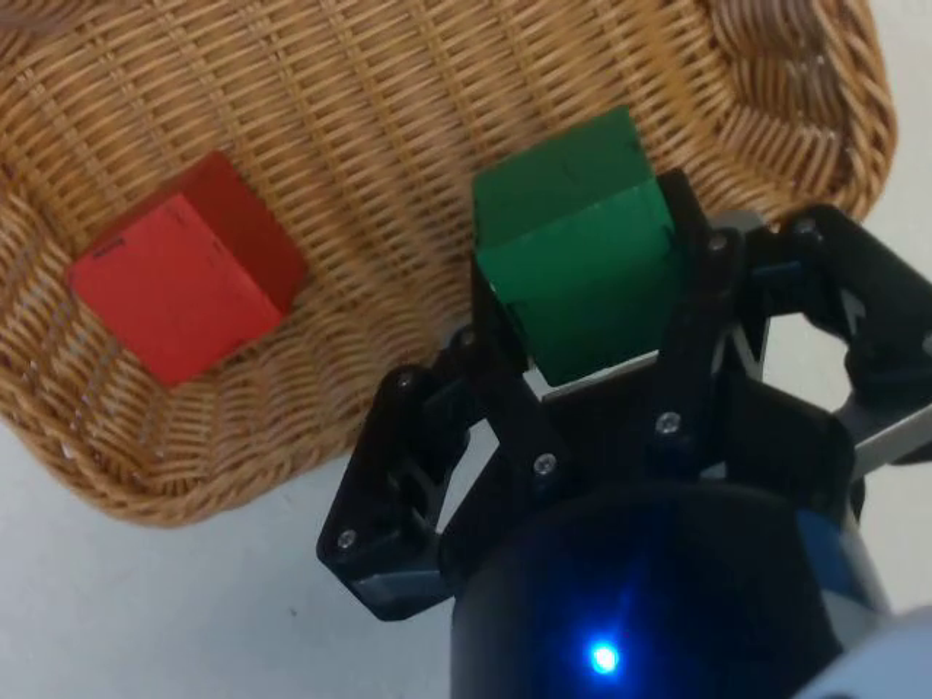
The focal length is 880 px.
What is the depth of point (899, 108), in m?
0.326
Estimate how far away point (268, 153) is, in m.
0.311
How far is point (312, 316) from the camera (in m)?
0.344
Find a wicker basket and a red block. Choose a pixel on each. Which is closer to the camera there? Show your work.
Wicker basket: at (360, 109), depth ≈ 30.7 cm
Red block: at (192, 275), depth ≈ 27.3 cm
Comparison: 27.3 < 30.7
Closer to the camera: red block
